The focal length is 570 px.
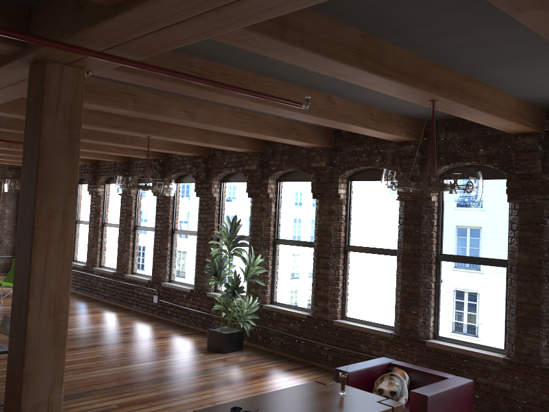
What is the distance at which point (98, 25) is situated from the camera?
3.00 m

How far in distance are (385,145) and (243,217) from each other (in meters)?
3.24

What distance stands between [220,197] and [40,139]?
6522mm

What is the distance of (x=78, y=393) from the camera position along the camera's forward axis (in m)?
6.47

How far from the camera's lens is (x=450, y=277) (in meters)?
6.96

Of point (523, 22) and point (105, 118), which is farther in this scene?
point (105, 118)

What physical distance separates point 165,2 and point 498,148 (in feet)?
15.9

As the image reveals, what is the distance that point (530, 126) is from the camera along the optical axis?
226 inches

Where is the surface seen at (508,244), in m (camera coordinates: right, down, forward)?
(2.67, 0.44, 6.48)

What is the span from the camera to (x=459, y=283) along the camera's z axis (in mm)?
6881

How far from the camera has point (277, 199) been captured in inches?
362

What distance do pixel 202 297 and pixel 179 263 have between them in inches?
45.1

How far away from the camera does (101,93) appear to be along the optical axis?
18.5 ft

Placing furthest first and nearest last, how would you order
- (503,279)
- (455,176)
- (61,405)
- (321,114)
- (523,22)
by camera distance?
(503,279)
(321,114)
(455,176)
(61,405)
(523,22)

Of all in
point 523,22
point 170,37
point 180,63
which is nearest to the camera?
point 523,22

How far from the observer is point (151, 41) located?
128 inches

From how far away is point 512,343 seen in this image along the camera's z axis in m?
6.24

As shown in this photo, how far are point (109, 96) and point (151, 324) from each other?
586cm

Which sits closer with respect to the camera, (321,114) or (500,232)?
(321,114)

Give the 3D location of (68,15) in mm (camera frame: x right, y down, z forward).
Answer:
(-1195, -1107, 3245)

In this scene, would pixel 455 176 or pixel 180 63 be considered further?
pixel 180 63

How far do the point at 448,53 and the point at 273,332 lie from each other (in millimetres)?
5778

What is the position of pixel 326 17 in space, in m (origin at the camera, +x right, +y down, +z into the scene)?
(0.33, -1.19, 3.54)
